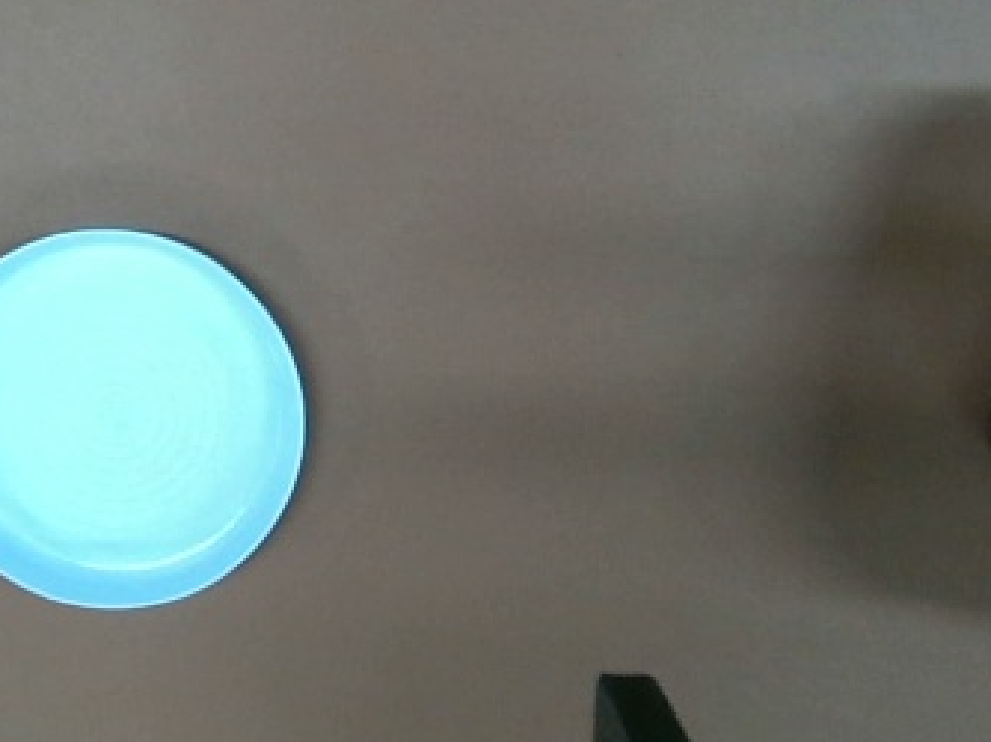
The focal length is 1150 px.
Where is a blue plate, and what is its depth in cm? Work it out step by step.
Location: (111, 396)
Edge pixels: (109, 230), (109, 606)
Apparent size = 606 - 230 = 376 px
Actual size: about 18.5 cm
Depth = focal length * actual size / apparent size = 1150 * 18.5 / 376 = 56.6 cm
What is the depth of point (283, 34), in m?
0.539
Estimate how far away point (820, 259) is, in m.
0.554
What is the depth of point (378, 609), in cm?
57.9
